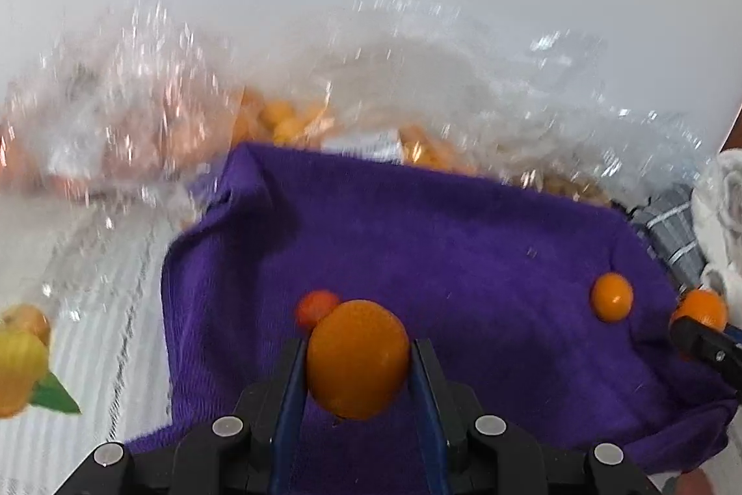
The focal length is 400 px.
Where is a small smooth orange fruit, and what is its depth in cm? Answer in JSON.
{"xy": [356, 357], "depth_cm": 10.4}
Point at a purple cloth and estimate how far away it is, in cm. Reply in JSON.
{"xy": [428, 247], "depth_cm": 26.0}
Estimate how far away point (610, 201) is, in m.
0.377
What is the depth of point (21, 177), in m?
0.195
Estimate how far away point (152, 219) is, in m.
0.225
